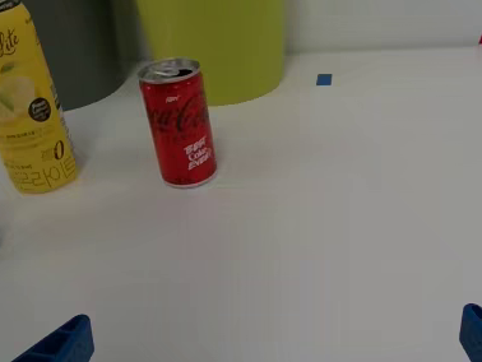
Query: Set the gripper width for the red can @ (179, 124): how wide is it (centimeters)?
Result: 5.0 centimeters
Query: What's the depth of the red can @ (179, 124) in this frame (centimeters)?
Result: 41.4 centimeters
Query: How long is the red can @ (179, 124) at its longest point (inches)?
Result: 4.4 inches
